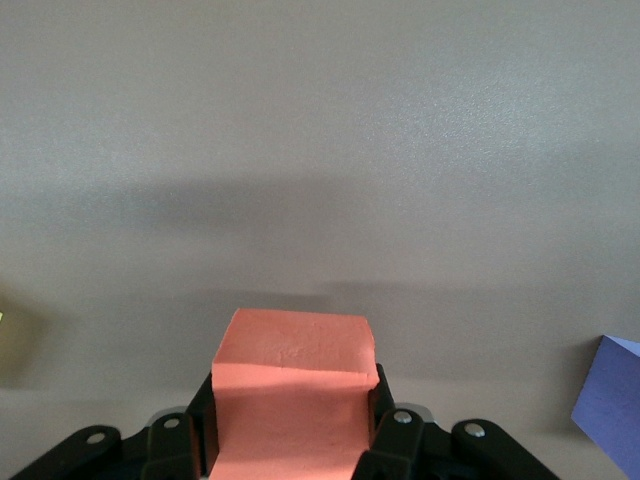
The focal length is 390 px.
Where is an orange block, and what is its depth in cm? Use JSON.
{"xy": [294, 372], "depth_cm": 12.8}
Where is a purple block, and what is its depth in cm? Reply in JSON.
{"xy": [607, 405], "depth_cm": 21.9}
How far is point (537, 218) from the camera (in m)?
0.23
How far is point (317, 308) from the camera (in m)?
0.24
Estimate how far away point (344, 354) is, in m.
0.14
